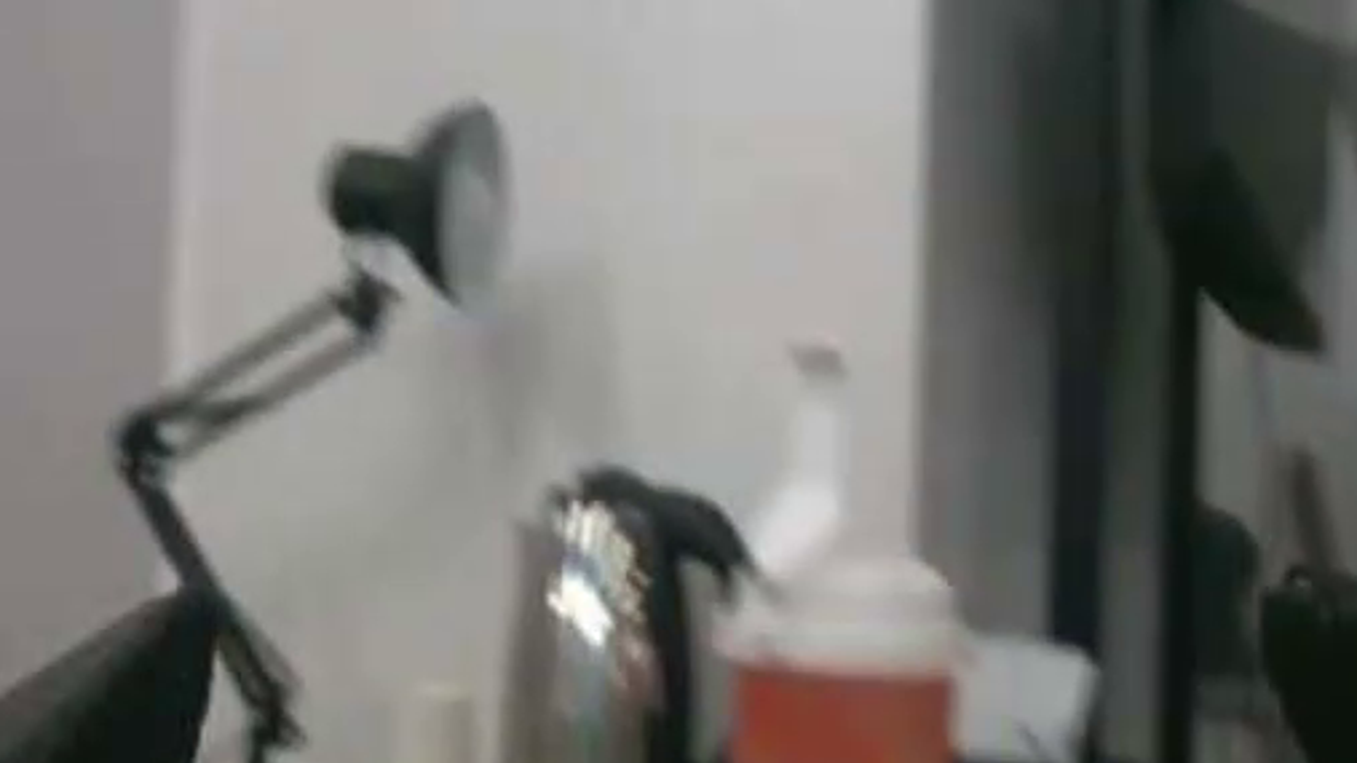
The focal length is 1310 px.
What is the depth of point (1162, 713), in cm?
149.3
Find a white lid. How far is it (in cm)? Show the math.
Position in the image: (863, 617)
Edge pixels: (736, 608), (955, 617)
Span in the image = √((955 − 736)² + (617 − 608)²) = 219 px
True span ≈ 7.0 cm
Depth = focal length × true span / span in the image = 1310 × 7.0 / 219 = 41.9 cm
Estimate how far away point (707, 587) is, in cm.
103.0
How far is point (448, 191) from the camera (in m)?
0.950
